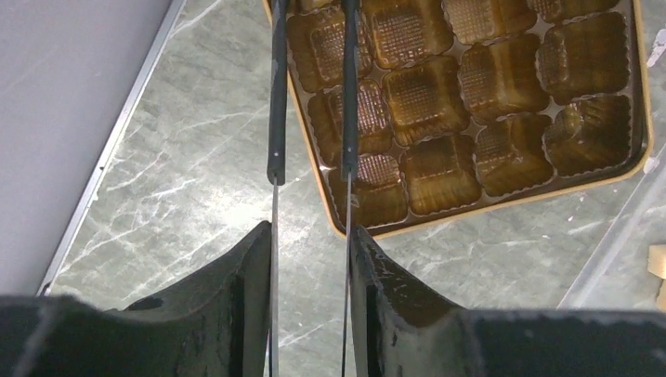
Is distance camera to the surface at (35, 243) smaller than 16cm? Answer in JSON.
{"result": false}
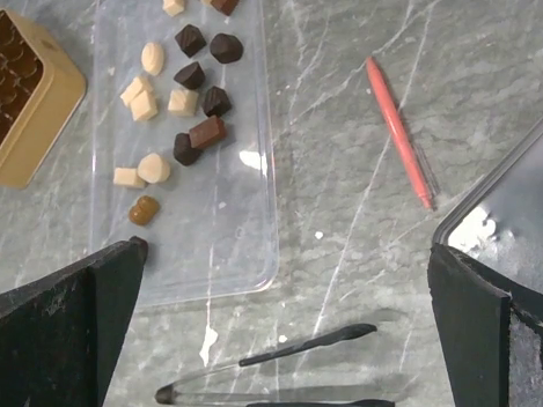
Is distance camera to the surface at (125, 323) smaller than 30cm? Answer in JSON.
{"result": true}
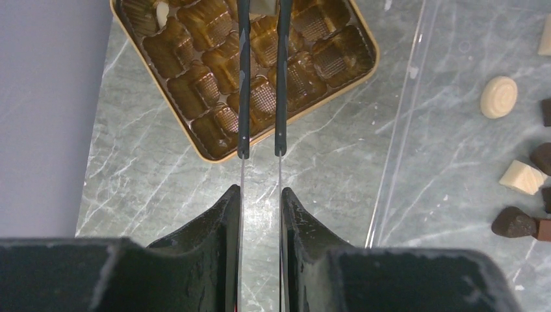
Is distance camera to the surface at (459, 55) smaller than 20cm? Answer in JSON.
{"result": false}
